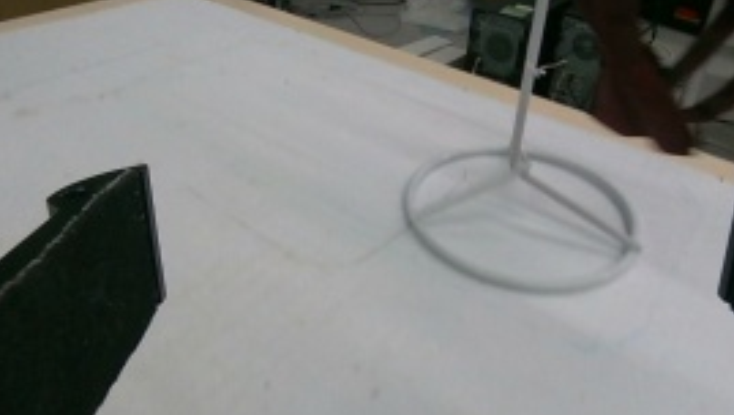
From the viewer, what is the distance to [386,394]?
253 millimetres

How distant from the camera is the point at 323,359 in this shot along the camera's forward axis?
0.27 meters

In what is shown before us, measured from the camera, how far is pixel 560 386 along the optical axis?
0.850ft

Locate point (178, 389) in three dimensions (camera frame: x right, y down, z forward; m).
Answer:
(-0.078, 0.074, 0.251)

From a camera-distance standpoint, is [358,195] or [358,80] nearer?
[358,195]

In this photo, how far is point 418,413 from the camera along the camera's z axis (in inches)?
9.70

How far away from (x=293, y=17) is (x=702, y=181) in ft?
1.47

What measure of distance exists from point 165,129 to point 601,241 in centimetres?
29.8

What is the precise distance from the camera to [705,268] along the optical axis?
322 millimetres

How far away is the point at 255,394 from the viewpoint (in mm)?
251

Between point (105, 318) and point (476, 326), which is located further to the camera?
point (476, 326)

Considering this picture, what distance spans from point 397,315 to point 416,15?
2.56m

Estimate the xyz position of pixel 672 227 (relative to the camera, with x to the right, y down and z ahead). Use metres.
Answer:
(0.182, 0.012, 0.351)

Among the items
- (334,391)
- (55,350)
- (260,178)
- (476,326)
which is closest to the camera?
(55,350)

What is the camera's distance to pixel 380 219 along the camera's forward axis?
0.35 metres

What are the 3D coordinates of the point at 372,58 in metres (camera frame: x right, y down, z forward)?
(0.005, -0.137, 0.538)

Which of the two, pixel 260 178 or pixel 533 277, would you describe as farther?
pixel 260 178

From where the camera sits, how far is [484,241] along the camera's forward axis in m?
0.33

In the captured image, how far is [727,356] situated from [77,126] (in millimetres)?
417

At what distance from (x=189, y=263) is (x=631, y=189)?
276 millimetres

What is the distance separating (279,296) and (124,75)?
29.7 cm

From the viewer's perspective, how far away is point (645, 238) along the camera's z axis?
0.34 metres

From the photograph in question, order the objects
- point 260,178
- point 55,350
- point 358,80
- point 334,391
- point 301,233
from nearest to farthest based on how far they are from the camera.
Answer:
point 55,350, point 334,391, point 301,233, point 260,178, point 358,80
